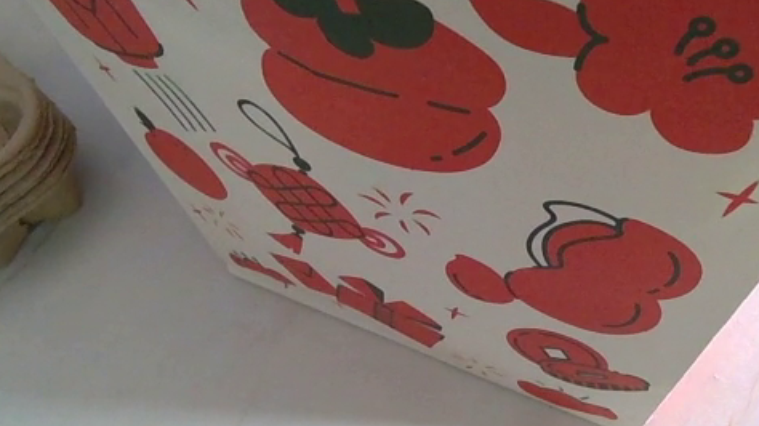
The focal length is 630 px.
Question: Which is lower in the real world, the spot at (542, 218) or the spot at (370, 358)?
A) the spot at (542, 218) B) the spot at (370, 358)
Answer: B

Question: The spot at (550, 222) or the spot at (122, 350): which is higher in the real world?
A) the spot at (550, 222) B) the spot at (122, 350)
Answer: A

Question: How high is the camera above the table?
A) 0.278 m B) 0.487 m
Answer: A

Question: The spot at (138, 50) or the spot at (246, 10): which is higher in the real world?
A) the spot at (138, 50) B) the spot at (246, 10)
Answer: B

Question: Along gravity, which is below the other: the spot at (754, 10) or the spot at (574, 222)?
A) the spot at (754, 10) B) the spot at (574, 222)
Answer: B

